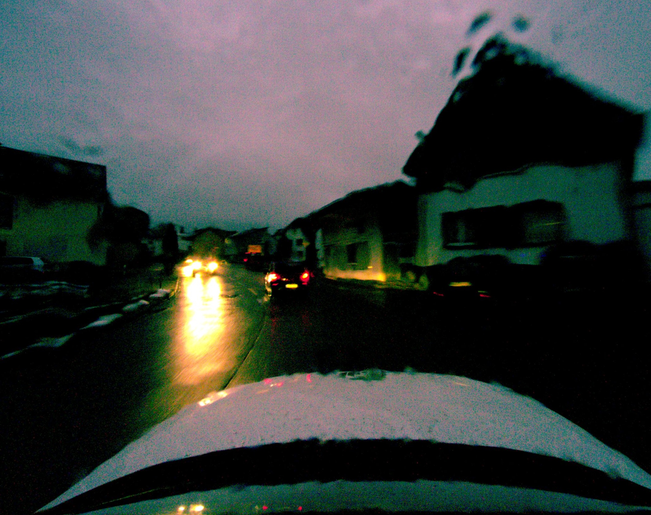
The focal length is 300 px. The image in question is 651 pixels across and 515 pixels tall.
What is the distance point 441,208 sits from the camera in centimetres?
1232

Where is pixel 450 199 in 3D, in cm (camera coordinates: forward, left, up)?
(1200, -534, 243)

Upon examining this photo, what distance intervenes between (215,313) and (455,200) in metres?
9.89

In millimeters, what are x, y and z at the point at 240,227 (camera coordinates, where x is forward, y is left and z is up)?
(46741, 12506, 4426)

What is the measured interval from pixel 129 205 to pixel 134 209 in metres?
0.66

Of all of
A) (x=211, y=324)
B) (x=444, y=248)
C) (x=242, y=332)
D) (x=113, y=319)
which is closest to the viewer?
(x=242, y=332)

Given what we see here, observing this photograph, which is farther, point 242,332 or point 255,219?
point 255,219

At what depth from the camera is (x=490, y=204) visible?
10789 millimetres

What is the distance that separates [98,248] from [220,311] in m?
22.9

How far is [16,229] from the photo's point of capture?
2088 cm

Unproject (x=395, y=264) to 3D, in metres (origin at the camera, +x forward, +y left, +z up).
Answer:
(15.35, -3.78, -0.35)

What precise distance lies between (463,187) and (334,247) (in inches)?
462

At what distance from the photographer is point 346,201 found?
1536cm

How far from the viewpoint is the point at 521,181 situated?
10.0 m

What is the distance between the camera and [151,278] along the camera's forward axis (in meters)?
13.1

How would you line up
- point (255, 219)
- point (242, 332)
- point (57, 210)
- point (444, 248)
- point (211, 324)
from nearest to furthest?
point (242, 332), point (211, 324), point (444, 248), point (57, 210), point (255, 219)

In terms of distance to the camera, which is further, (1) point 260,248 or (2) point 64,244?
(1) point 260,248

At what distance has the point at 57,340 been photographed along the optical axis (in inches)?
251

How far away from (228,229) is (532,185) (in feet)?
139

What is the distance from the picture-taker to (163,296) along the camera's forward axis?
13123 mm

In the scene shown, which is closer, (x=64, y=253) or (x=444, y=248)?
(x=444, y=248)

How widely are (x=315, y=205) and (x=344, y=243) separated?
724 centimetres

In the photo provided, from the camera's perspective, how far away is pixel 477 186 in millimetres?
11182
